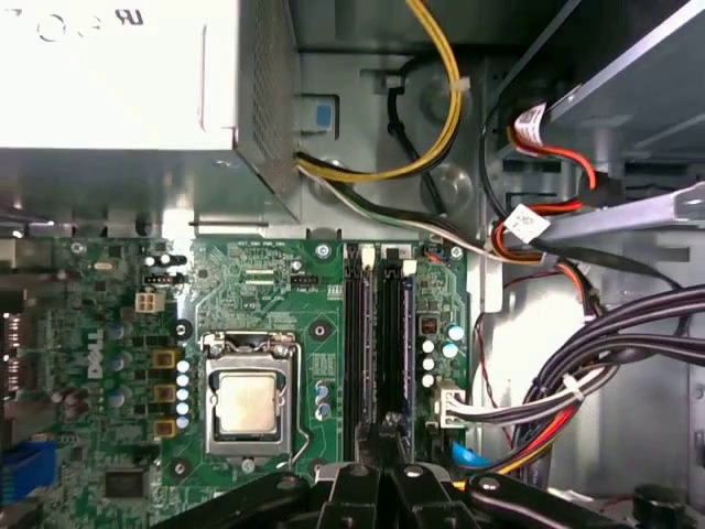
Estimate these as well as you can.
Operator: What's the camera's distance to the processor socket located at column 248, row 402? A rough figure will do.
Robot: around 9 in
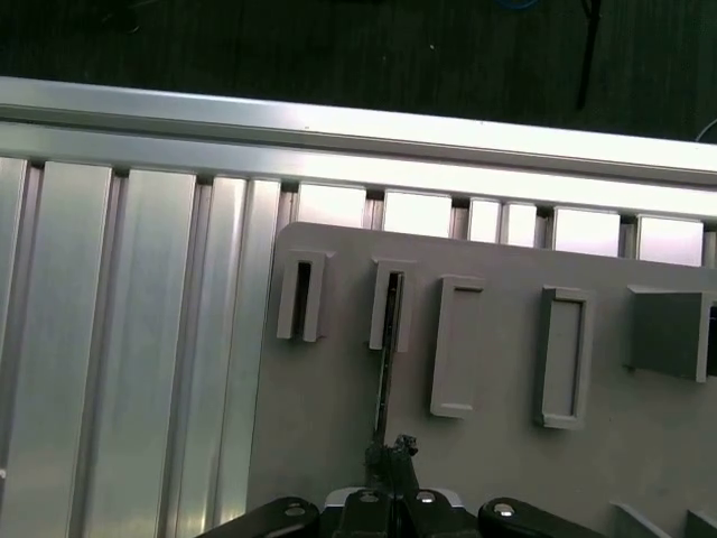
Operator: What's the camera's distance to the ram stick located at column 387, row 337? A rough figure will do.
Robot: around 7 in
